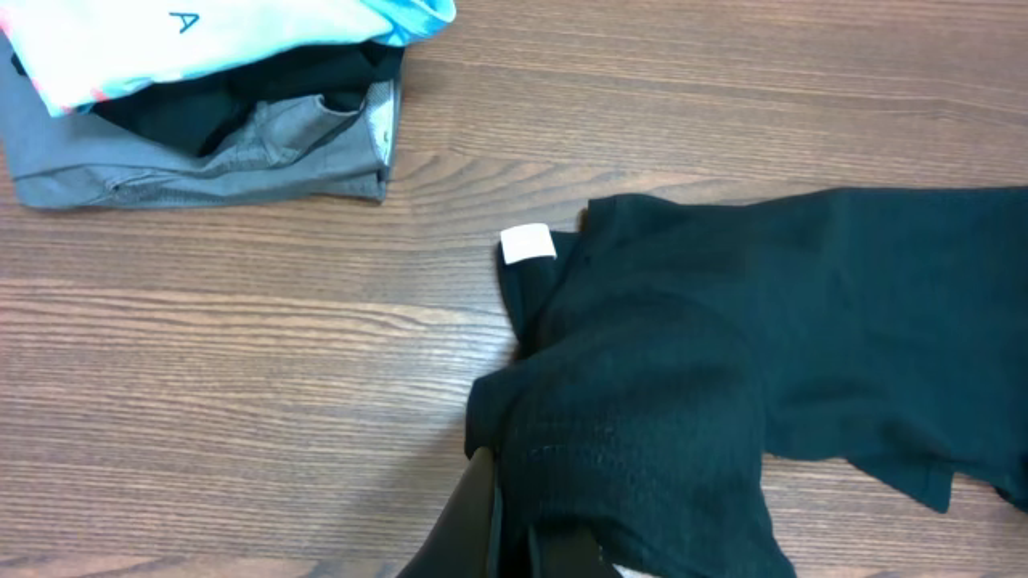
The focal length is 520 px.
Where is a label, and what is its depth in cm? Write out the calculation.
Location: (529, 243)
Edges: (501, 246), (552, 239)
Size in the image = √((552 - 501)² + (246 - 239)²) = 51 px
True size ≈ 3.7 cm
Depth = focal length × true size / size in the image = 520 × 3.7 / 51 = 37.7 cm
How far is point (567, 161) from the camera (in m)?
0.415
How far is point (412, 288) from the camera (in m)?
0.369
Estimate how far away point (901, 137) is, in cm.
45.5
